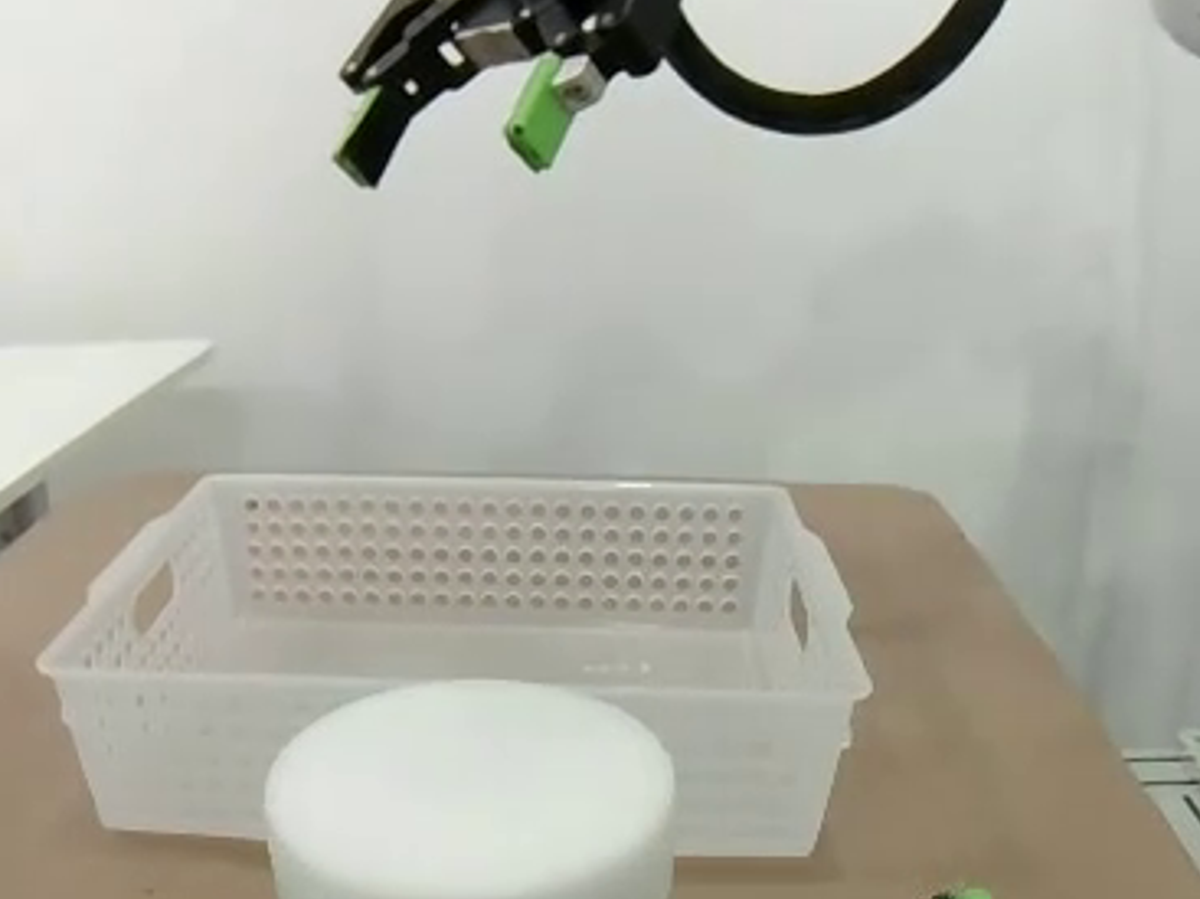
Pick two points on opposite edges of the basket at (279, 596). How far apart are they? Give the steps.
True span ~ 28.8 cm
Edges: (47, 652), (864, 674)
Apparent span = sqrt((864 - 47)**2 + (674 - 652)**2) = 817 px
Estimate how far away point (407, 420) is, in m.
1.39
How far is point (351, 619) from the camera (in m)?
0.59
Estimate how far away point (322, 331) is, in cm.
135.9
